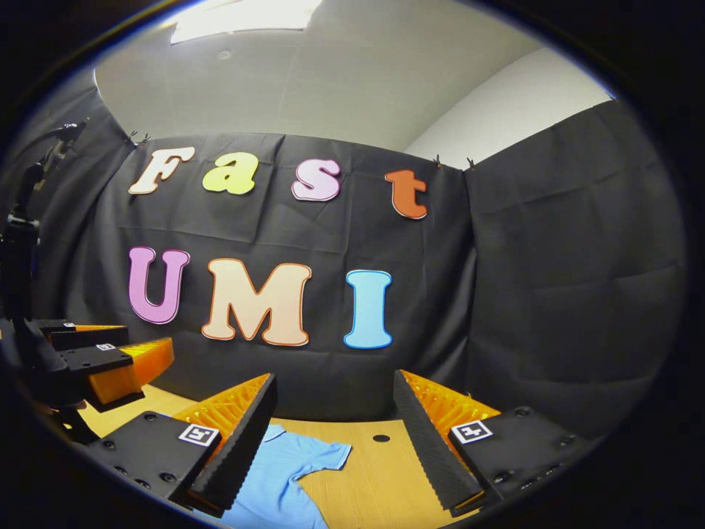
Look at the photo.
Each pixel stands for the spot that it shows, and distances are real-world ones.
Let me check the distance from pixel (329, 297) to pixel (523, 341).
72 centimetres

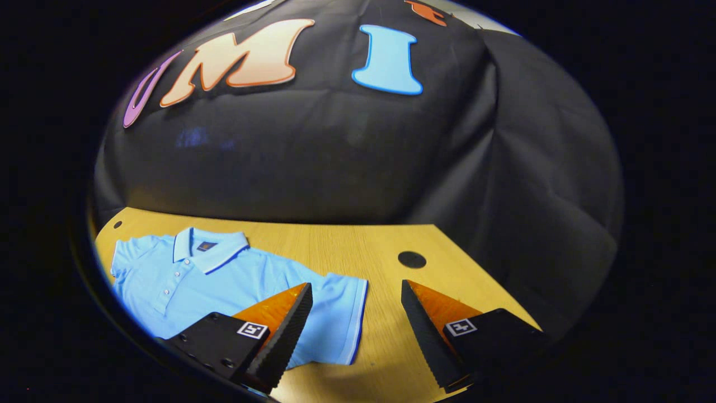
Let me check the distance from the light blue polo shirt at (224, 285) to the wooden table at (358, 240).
25 centimetres

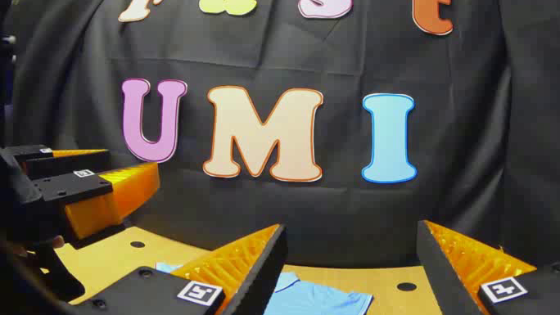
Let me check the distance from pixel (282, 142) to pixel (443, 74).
59 centimetres

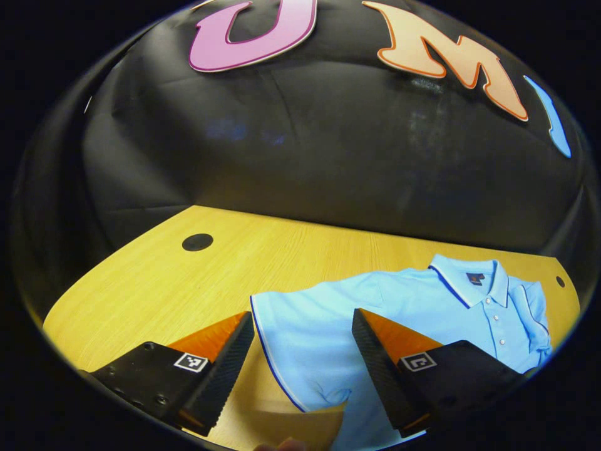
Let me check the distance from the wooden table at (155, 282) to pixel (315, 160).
30 centimetres

